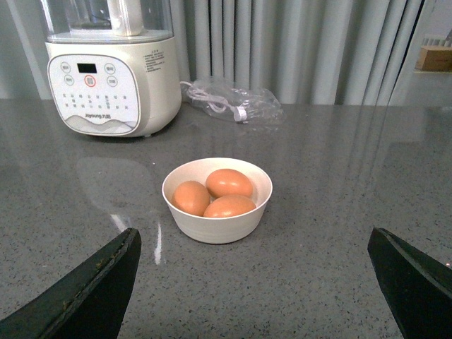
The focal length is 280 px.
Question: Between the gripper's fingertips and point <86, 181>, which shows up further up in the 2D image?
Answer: Point <86, 181>

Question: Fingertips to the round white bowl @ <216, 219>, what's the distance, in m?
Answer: About 0.159 metres

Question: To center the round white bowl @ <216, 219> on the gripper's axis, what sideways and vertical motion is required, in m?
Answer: 0.018 metres to the left / 0.096 metres down

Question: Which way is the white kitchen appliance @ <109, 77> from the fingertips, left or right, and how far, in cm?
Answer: 19.0 centimetres to the left

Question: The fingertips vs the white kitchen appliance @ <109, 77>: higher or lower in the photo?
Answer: Lower

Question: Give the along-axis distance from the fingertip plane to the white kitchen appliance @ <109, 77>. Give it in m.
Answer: About 0.370 metres

